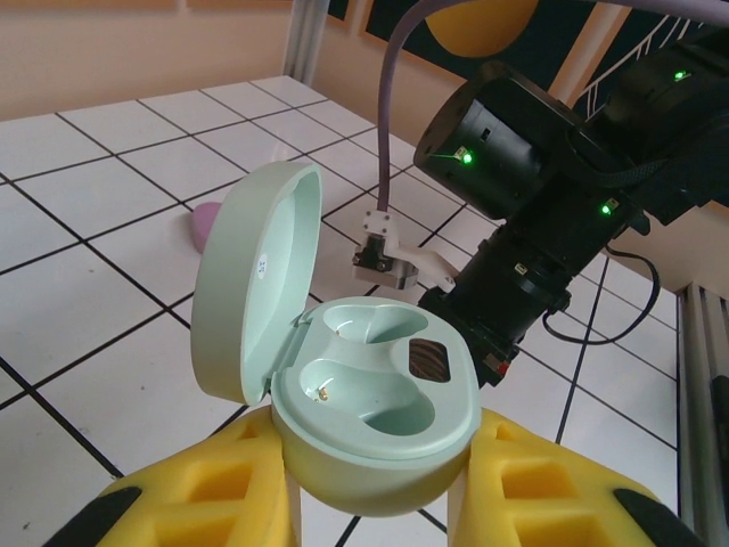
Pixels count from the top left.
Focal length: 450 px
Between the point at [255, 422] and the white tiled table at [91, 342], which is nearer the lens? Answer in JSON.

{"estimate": "point at [255, 422]"}

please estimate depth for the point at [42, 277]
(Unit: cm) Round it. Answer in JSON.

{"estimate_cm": 33}

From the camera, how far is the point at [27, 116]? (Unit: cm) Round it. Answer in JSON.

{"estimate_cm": 48}

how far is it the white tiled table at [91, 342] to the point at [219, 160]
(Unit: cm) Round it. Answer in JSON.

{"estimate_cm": 28}

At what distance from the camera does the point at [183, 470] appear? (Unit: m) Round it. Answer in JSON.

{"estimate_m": 0.07}

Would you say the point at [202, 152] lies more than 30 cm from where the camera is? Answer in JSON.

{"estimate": true}

